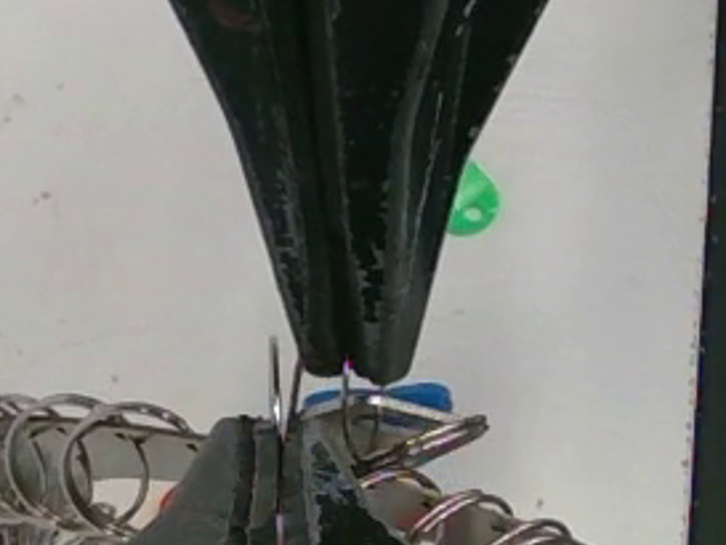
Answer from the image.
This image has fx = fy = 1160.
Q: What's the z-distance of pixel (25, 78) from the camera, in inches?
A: About 16 in.
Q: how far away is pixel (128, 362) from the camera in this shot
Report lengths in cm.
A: About 36 cm.
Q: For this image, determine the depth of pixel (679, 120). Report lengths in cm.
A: About 40 cm.
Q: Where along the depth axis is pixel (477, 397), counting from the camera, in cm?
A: About 35 cm.
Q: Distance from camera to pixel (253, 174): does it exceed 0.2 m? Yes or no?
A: No.
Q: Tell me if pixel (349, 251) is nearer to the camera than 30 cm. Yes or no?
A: Yes.
